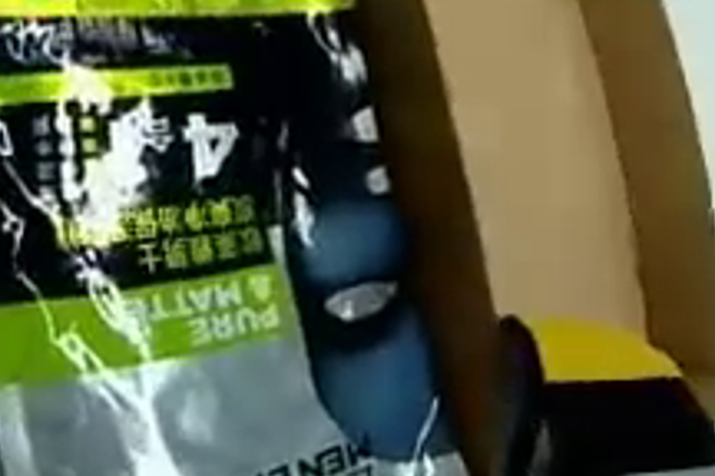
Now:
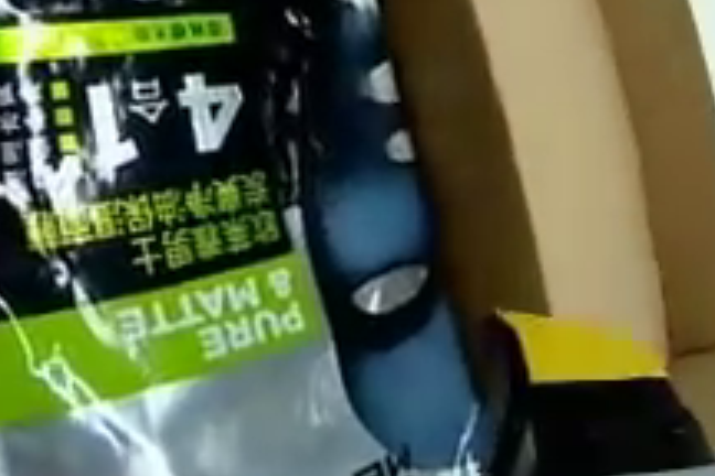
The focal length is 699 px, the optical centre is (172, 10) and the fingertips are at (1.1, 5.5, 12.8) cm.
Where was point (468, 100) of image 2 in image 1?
[439, 142]
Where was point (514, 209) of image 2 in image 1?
[470, 238]
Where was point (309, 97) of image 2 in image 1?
[296, 135]
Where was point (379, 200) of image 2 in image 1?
[354, 224]
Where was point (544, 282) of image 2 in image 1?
[493, 304]
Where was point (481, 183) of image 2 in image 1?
[447, 213]
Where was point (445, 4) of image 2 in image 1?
[422, 57]
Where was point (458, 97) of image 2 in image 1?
[431, 138]
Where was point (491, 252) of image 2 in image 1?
[455, 274]
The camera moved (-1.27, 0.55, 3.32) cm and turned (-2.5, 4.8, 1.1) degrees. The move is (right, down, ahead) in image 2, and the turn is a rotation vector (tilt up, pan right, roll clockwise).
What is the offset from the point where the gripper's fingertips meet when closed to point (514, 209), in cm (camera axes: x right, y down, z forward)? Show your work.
Match in image 1: (470, 238)
Lens distortion: noticeable, but triangulation still works here
Corrected for the turn = (470, 238) rotated by (2.5, -4.8, -1.1) degrees = (404, 193)
Disparity in x = 404 − 514 = -110 px
Pixels from centre = 404 − 172 = 232 px
Depth = (focal length × move right − pixels from centre × move ahead) / disparity = (699 × (-1.27) − 232 × 3.32) / (-110) = (-887.73 − 770.24) / (-110) = -1657.97 / (-110) = 15.1 cm
Right of the camera ≈ 8.3 cm
Down from the camera ≈ 4.9 cm
Offset = (right, down, depth) − fingertips = (8.3, 4.9, 15.1) − (1.1, 5.5, 12.8) = (7.2, -0.6, 2.3) cm
Between the fingers? no
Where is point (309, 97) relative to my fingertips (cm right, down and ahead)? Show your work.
Match in image 1: (296, 135)
Lens distortion: small
Corrected for the turn = (296, 135) rotated by (2.5, -4.8, -1.1) degrees = (238, 101)
Disparity in x = 238 − 309 = -71 px
Pixels from centre = 238 − 172 = 66 px
Depth = (focal length × move right − pixels from centre × move ahead) / disparity = (699 × (-1.27) − 66 × 3.32) / (-71) = (-887.73 − 219.12) / (-71) = -1106.85 / (-71) = 15.6 cm
Right of the camera = (x − centre x) × depth / focal length = (309 − 172) × 15.6 / 699 = 3.1 cm
Down from the camera = (y − centre y) × depth / focal length = (97 − 10) × 15.6 / 699 = 1.9 cm
Offset = (right, down, depth) − fingertips = (3.1, 1.9, 15.6) − (1.1, 5.5, 12.8) = (2.0, -3.6, 2.8) cm
Between the fingers? no
